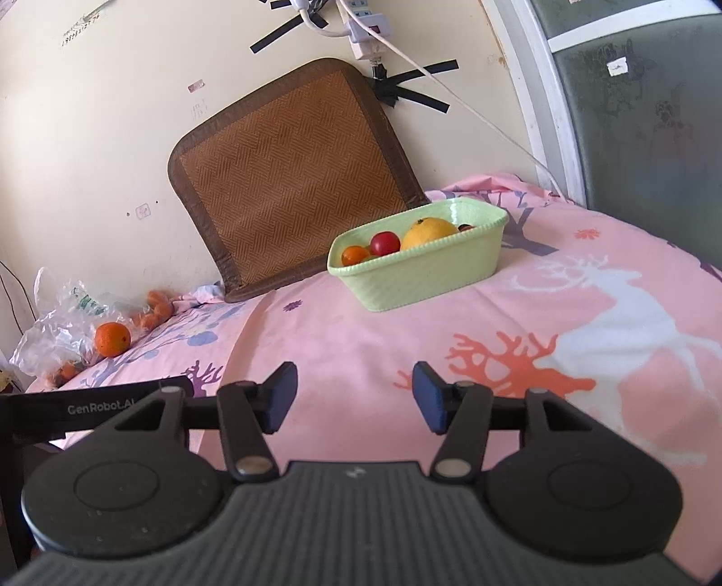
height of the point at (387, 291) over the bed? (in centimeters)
2.1 centimeters.

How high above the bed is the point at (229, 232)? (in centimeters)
9.0 centimeters.

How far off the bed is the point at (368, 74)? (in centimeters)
26.5 centimeters.

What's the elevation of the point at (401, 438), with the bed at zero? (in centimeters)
0.0 centimeters.

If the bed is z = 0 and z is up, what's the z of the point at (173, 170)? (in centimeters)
24.1 centimeters.

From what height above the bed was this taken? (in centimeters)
14.0 centimeters.

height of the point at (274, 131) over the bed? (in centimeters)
22.3 centimeters.

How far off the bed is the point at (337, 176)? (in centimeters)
11.2 centimeters.

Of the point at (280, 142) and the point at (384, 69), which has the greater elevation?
The point at (384, 69).

